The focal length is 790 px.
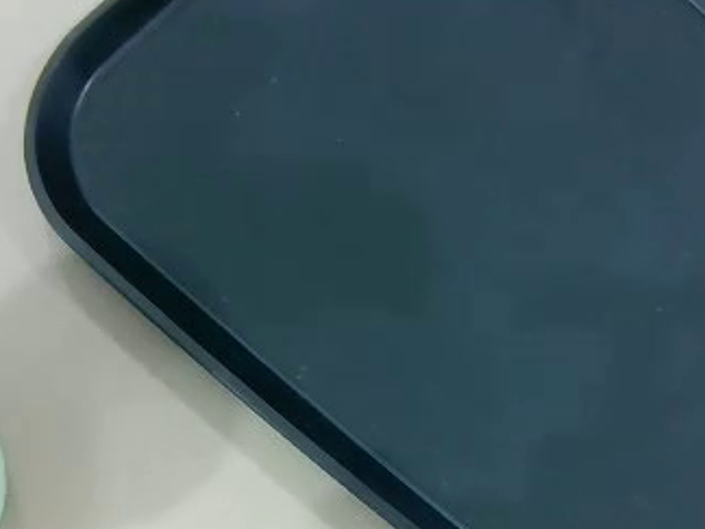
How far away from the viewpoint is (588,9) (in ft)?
1.013

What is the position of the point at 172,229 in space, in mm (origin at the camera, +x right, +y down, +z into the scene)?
(-62, -13, 269)

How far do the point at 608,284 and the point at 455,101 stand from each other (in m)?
0.089

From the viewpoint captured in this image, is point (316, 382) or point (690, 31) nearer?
point (316, 382)

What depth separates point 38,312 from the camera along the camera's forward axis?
0.262 m

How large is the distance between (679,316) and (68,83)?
243 millimetres

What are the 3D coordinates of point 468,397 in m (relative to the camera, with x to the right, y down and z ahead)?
(0.040, 0.045, 0.265)

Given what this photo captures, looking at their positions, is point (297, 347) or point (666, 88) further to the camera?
point (666, 88)

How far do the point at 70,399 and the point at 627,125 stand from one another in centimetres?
23.2

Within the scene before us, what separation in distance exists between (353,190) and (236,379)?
7.9 centimetres

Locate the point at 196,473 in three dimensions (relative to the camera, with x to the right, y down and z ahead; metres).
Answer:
(-0.053, 0.069, 0.254)

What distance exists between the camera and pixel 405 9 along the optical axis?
29.9cm

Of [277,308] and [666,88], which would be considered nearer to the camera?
[277,308]

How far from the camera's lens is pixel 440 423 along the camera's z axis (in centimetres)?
26.2

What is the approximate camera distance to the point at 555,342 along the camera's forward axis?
0.894 feet

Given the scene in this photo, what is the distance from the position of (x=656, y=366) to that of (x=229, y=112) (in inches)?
7.17

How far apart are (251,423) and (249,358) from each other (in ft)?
0.072

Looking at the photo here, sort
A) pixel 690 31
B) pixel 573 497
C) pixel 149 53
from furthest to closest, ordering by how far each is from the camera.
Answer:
pixel 690 31 → pixel 149 53 → pixel 573 497

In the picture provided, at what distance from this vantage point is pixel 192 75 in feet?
0.929

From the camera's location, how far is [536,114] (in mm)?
293

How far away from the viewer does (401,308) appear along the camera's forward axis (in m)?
0.270

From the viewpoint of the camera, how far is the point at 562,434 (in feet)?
0.869

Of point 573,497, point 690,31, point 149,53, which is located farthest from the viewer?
point 690,31
